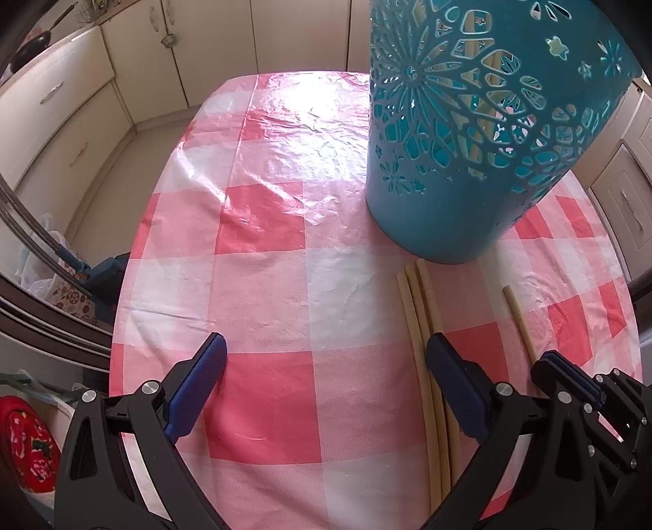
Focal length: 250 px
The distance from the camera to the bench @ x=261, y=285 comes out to 5 in.
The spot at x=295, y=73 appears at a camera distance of 10 in.
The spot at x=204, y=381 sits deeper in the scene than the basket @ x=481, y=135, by 1 in.
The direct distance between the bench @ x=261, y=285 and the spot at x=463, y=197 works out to 4 in.
